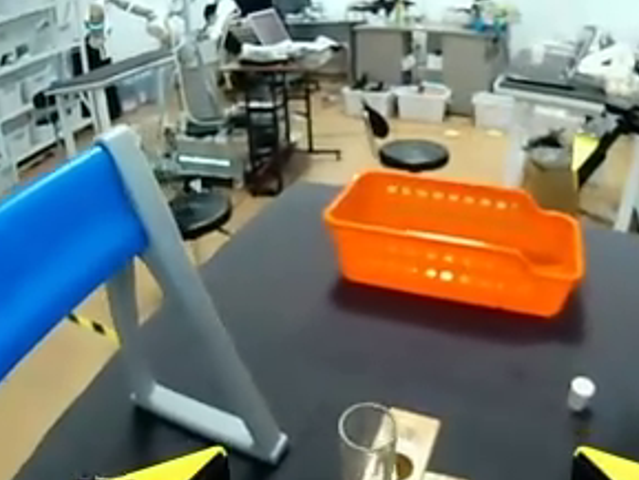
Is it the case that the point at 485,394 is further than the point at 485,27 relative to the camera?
No

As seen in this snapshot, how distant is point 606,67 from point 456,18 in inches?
99.25

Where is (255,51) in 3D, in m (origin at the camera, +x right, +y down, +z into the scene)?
(-0.339, -0.925, 2.182)

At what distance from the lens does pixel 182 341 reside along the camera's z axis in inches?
19.71

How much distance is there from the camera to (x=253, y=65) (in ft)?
7.279

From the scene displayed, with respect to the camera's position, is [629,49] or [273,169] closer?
[629,49]

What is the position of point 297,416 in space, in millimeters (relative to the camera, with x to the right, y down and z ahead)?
(-23, 158, 402)

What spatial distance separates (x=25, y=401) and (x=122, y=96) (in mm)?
4197

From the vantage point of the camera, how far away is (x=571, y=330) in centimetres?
46.0

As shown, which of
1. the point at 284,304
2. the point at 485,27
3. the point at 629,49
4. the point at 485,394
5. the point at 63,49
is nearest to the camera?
the point at 485,394

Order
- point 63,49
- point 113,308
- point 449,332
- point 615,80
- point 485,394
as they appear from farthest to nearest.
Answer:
point 63,49 > point 615,80 > point 449,332 > point 485,394 > point 113,308

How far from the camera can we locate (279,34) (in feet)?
8.281

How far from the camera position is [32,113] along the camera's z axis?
12.266ft

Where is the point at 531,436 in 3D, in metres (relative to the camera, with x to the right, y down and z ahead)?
(0.181, 0.171, 0.352)

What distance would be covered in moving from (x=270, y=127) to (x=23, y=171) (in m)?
2.602

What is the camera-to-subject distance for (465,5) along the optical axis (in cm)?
445.1

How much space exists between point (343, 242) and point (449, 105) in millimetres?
3742

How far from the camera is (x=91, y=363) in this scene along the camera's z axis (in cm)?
158.8

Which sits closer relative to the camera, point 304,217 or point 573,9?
point 304,217

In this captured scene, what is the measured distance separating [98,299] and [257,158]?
1256mm

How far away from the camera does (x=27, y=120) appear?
3702mm

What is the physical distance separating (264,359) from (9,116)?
4332 millimetres

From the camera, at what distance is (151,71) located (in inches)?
200.97
